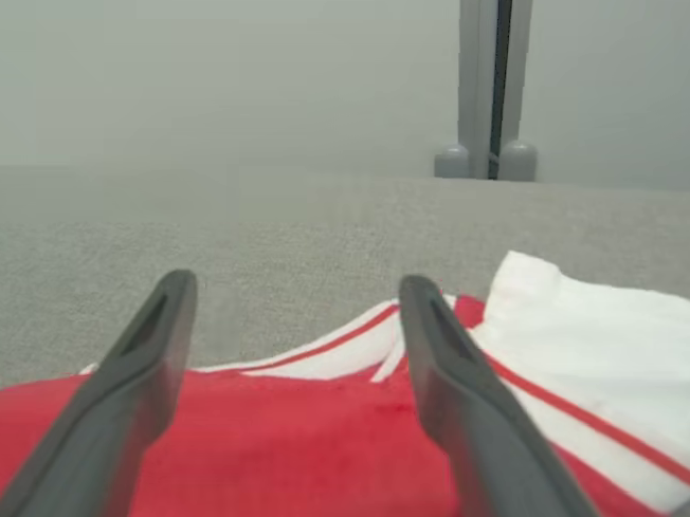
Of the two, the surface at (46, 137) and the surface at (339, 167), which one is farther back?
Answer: The surface at (46, 137) sits farther back.
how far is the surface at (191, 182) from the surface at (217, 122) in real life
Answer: It's about 352 millimeters.
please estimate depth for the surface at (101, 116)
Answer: Estimated at 741 millimeters.
